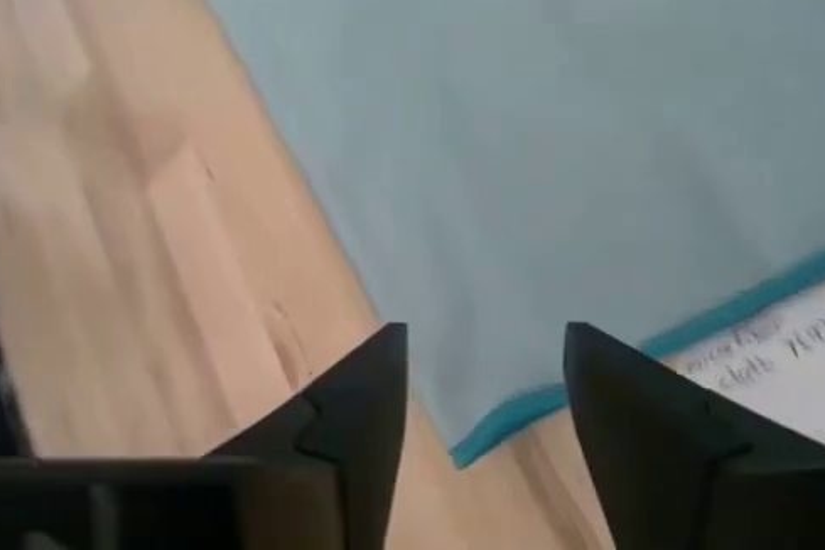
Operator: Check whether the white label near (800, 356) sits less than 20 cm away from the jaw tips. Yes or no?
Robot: Yes.
